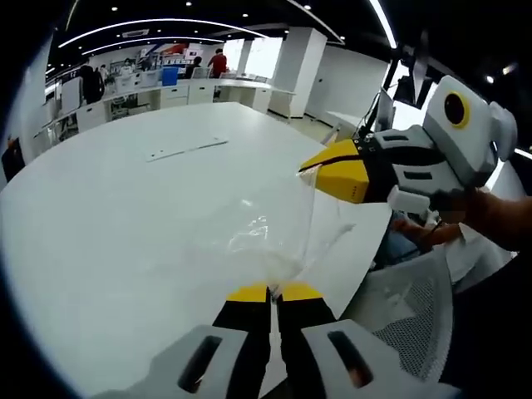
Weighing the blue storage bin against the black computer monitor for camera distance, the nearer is the black computer monitor.
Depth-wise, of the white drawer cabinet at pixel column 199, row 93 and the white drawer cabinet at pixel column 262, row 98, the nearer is the white drawer cabinet at pixel column 199, row 93.
